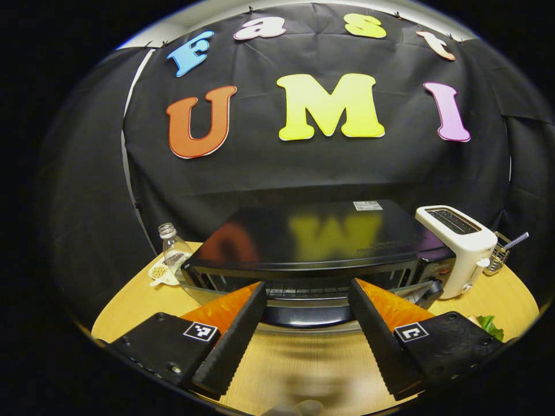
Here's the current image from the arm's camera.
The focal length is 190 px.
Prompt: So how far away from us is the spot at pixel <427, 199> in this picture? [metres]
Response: Depth: 0.487 metres.

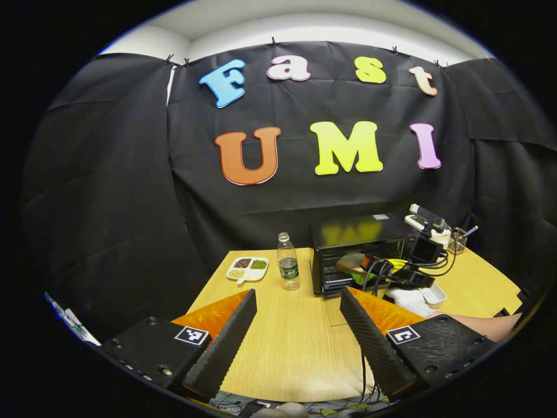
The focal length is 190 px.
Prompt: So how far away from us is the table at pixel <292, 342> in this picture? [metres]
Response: Depth: 0.332 metres.

